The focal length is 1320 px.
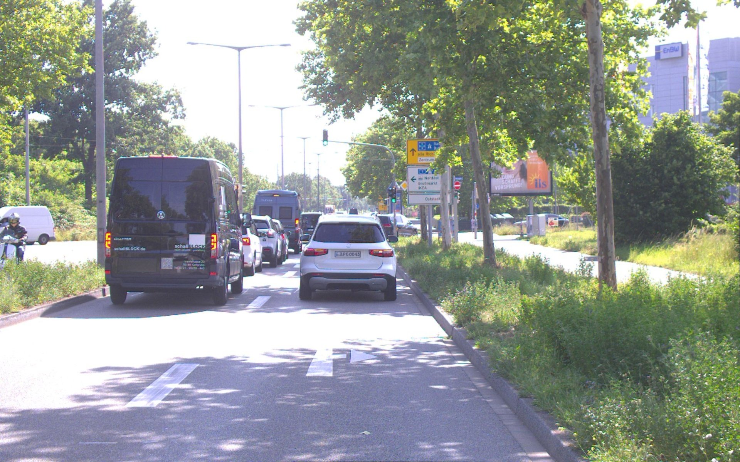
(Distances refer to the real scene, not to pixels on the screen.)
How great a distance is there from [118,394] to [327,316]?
30.8ft

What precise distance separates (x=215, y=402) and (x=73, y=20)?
4086 cm

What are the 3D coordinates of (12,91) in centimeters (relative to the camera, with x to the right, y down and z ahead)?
(-1269, -480, 4716)

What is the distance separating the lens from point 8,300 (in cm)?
1875

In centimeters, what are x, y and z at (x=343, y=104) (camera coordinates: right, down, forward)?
(-106, -545, 5970)

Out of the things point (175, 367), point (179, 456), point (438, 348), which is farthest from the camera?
point (438, 348)

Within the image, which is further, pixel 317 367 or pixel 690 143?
pixel 690 143

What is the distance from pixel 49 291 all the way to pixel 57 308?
1.09 feet

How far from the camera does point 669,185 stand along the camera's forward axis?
48.4m

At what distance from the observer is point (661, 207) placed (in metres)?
48.7

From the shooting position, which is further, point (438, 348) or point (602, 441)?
point (438, 348)

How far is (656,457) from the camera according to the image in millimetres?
7047

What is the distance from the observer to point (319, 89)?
6065 cm

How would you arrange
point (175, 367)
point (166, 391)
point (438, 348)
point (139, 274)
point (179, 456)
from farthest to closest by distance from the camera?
point (139, 274) > point (438, 348) > point (175, 367) > point (166, 391) > point (179, 456)

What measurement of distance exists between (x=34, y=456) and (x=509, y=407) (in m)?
4.09

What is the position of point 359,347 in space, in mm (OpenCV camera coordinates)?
(-94, 1449, 15848)

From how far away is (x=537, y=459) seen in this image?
858cm

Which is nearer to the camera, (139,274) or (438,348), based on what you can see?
(438,348)

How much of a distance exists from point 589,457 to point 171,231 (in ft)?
48.3

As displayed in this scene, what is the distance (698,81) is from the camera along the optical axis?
77.3 metres

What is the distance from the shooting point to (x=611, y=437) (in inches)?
304

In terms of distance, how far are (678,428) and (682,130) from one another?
41.9 metres

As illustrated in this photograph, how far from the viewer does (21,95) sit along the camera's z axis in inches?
2107
